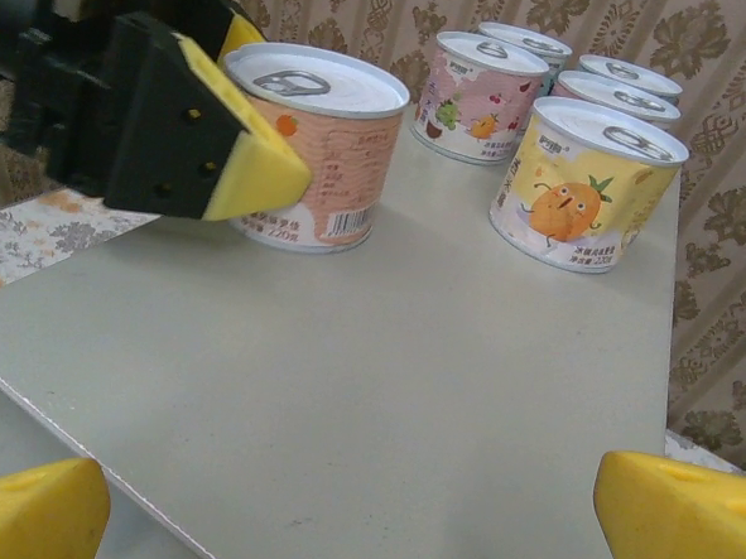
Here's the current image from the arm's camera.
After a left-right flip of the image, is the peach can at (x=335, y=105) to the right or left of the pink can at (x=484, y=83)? right
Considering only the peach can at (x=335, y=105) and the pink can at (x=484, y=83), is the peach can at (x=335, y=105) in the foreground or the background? the foreground
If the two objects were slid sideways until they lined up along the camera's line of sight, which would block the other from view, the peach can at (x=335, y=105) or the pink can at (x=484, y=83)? the peach can
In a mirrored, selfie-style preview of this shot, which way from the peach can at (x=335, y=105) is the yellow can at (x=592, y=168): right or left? left
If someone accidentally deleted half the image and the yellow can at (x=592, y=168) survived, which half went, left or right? left
